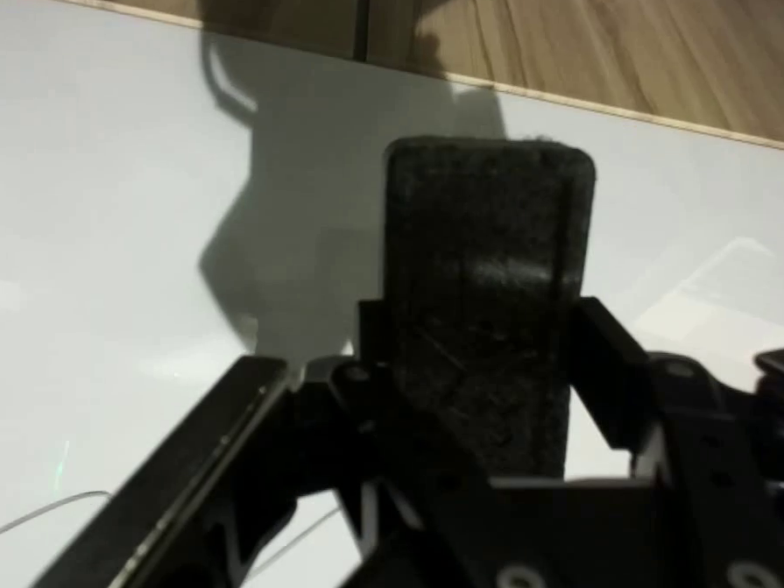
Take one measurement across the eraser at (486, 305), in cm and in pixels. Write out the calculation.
Actual size: about 4.7 cm
Edge pixels: (383, 295), (570, 314)
Size in pixels = sqrt((570 - 383)^2 + (314 - 295)^2) = 188 px
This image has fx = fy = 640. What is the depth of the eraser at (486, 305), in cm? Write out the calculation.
Depth = focal length * actual size / size in pixels = 640 * 4.7 / 188 = 16.0 cm
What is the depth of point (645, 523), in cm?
8.9
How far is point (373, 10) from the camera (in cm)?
51.4
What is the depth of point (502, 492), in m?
0.094
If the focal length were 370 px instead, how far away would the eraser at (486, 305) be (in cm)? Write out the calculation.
Depth = focal length * actual size / size in pixels = 370 * 4.7 / 188 = 9.2 cm
